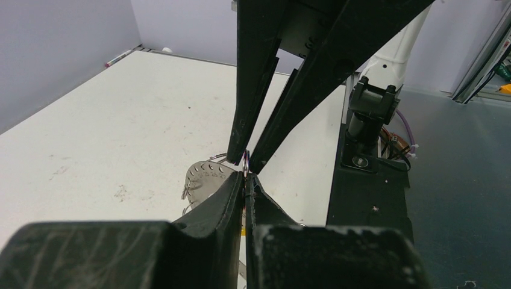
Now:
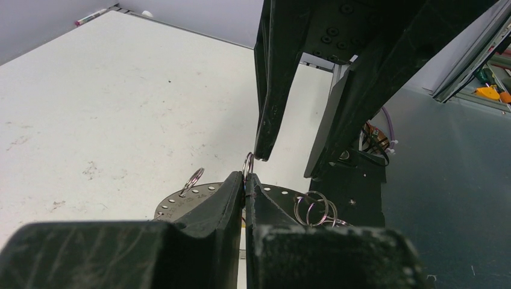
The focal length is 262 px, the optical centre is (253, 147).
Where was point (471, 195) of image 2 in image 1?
[507, 195]
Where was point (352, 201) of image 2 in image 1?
[375, 208]
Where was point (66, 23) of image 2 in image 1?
[97, 65]
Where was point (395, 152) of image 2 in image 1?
[417, 156]
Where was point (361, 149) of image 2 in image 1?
[381, 156]
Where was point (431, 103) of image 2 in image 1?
[451, 105]
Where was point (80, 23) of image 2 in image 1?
[109, 65]
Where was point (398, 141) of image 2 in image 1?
[419, 145]
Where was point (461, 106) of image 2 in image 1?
[485, 106]
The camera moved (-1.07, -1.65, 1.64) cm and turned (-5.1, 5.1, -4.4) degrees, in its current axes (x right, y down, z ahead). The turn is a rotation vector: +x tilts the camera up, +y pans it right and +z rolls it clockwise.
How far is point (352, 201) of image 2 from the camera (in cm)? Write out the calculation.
In image 1: (375, 208)
Lens distortion: small
Corrected for the turn = (375, 208) rotated by (5.1, -5.1, 4.4) degrees = (342, 190)
Disparity in y = 190 − 201 = -11 px
Pixels from centre = 190 − 147 = 43 px
Depth = (focal length × move down − pixels from centre × move ahead) ÷ disparity = (262 × (-1.65) − 43 × 1.64) ÷ (-11) = (-432.3 − 70.52) ÷ (-11) = -502.82 ÷ (-11) = 45.7 cm
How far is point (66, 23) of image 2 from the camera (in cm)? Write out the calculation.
In image 1: (97, 65)
Lens distortion: small
Corrected for the turn = (97, 65) rotated by (5.1, -5.1, 4.4) degrees = (66, 19)
Disparity in y = 19 − 23 = -4 px, too small to triangulate
Depth by eye ≈ 72.8 cm
